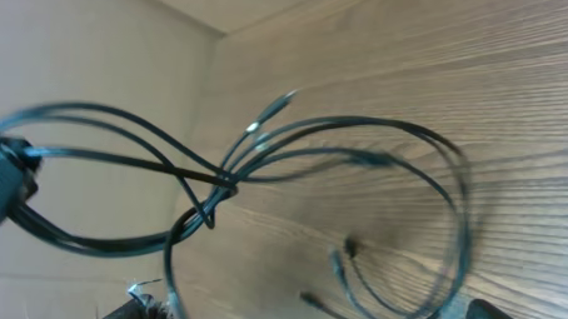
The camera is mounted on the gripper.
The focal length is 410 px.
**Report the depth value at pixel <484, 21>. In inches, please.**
roughly 16.2 in

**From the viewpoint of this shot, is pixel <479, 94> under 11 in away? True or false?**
false

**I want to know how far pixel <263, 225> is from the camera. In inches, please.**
roughly 25.8 in

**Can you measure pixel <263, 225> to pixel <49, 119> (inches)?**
roughly 19.5 in

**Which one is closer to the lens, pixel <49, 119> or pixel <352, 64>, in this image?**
pixel <352, 64>

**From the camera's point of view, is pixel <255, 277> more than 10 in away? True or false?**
true

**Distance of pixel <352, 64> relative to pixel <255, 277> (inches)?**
roughly 13.9 in

